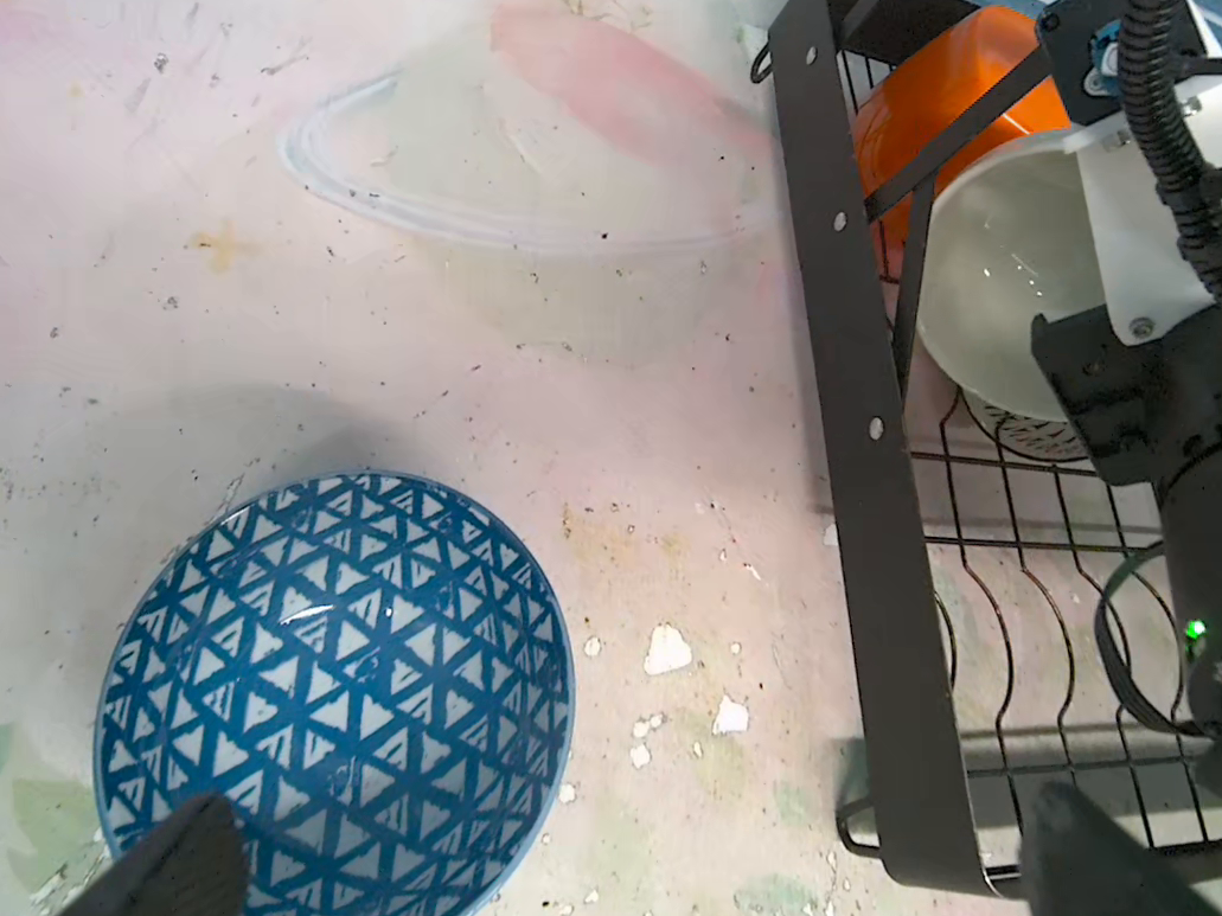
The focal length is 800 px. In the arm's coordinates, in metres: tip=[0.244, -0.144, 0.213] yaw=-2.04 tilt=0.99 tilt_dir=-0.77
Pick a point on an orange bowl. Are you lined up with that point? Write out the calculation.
Orange bowl: at (934, 71)
Going straight down, the gripper lands at: (392, 779)
Gap right in the picture: about 0.214 m
Gap up in the picture: about 0.287 m
Picture right, in the arm's axes = (cos(yaw), sin(yaw)) = (cos(-2.04), sin(-2.04)) = (-0.452, -0.892)
Picture up, in the arm's axes = (-sin(yaw), cos(yaw)) = (0.892, -0.452)
Move = gap right * picture right + gap up * picture up = 0.214 * (-0.452, -0.892) + 0.287 * (0.892, -0.452) = (0.159, -0.321) m
New position = tip + move = (0.244, -0.144) + (0.159, -0.321) = (0.403, -0.465) m
Length of the move = sqrt(0.159^2 + (-0.321)^2) = 0.358 m
Lined up (within 0.02 m)? 0.358 >= 0.02, so no
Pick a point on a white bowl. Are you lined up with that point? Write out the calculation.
White bowl: at (981, 288)
Going straight down, the gripper lands at: (392, 779)
Gap right in the picture: about 0.196 m
Gap up in the picture: about 0.161 m
Picture right, in the arm's axes = (cos(yaw), sin(yaw)) = (cos(-2.04), sin(-2.04)) = (-0.452, -0.892)
Picture up, in the arm's axes = (-sin(yaw), cos(yaw)) = (0.892, -0.452)
Move = gap right * picture right + gap up * picture up = 0.196 * (-0.452, -0.892) + 0.161 * (0.892, -0.452) = (0.055, -0.248) m
New position = tip + move = (0.244, -0.144) + (0.055, -0.248) = (0.299, -0.392) m
Length of the move = sqrt(0.055^2 + (-0.248)^2) = 0.254 m
Lined up (within 0.02 m)? 0.254 >= 0.02, so no
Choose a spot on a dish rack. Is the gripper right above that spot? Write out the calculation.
Dish rack: at (981, 530)
Going straight down, the gripper lands at: (392, 779)
Gap right in the picture: about 0.279 m
Gap up in the picture: about 0.101 m
Picture right, in the arm's axes = (cos(yaw), sin(yaw)) = (cos(-2.04), sin(-2.04)) = (-0.452, -0.892)
Picture up, in the arm's axes = (-sin(yaw), cos(yaw)) = (0.892, -0.452)
Move = gap right * picture right + gap up * picture up = 0.279 * (-0.452, -0.892) + 0.101 * (0.892, -0.452) = (-0.036, -0.295) m
New position = tip + move = (0.244, -0.144) + (-0.036, -0.295) = (0.208, -0.439) m
Length of the move = sqrt((-0.036)^2 + (-0.295)^2) = 0.297 m
Lined up (within 0.02 m)? 0.297 >= 0.02, so no
